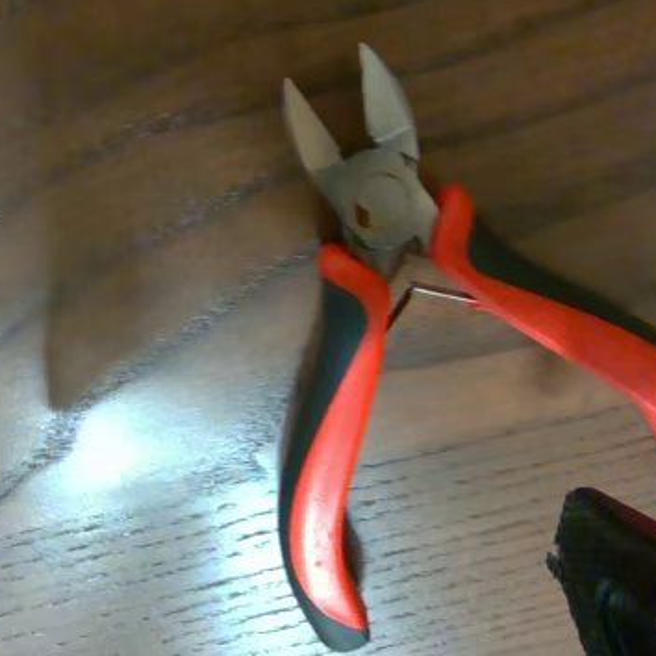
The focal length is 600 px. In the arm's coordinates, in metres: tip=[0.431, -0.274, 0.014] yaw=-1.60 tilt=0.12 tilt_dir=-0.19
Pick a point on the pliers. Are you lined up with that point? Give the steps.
Pliers: pixel (393, 219)
Where the gripper would land: (260, 462)
Offset right in the picture ≈ 0.020 m
Offset up in the picture ≈ 0.049 m
Picture right, in the arm's axes = (cos(yaw), sin(yaw)) = (cos(-1.60), sin(-1.60)) = (-0.029, -1.000)
Picture up, in the arm's axes = (-sin(yaw), cos(yaw)) = (1.000, -0.029)
Move = offset right × picture right + offset up × picture up = 0.020 × (-0.029, -1.000) + 0.049 × (1.000, -0.029) = (0.048, -0.021) m
Target = tip + move = (0.431, -0.274) + (0.048, -0.021) = (0.479, -0.295) m
Distance to move = √(0.048² + (-0.021)²) = 0.052 m
Lined up (within 0.02 m)? 0.052 ≥ 0.02, so no
